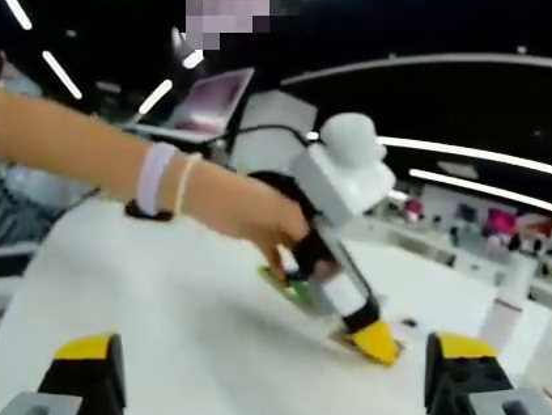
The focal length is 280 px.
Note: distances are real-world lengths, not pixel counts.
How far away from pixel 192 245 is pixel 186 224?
0.398 feet

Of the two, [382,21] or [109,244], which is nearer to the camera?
[109,244]

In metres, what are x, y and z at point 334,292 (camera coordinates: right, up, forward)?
(0.042, -0.062, 0.193)

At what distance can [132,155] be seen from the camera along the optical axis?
20.9cm

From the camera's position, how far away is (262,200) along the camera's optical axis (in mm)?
218

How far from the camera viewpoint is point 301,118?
4622 millimetres

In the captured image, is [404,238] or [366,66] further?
[366,66]

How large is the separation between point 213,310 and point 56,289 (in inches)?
5.57

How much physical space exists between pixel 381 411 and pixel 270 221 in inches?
6.60

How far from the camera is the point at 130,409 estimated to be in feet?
0.322

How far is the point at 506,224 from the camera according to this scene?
3.321 meters

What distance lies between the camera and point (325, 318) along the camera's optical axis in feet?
0.895

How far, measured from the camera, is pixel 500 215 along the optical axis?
3.450m

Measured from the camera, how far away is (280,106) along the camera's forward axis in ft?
14.573

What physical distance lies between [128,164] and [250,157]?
13.667 feet

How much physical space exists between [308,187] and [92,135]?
0.639 feet

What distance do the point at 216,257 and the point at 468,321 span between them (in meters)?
0.411

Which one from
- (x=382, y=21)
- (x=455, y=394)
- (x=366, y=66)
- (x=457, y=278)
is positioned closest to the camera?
(x=455, y=394)

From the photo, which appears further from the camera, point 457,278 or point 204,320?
point 457,278

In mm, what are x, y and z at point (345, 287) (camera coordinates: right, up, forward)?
(51, -58, 193)

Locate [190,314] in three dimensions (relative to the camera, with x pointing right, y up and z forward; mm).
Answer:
(-72, -90, 214)

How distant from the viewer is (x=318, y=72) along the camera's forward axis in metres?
3.659

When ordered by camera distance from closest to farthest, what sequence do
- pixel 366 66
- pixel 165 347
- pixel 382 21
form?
pixel 165 347, pixel 382 21, pixel 366 66
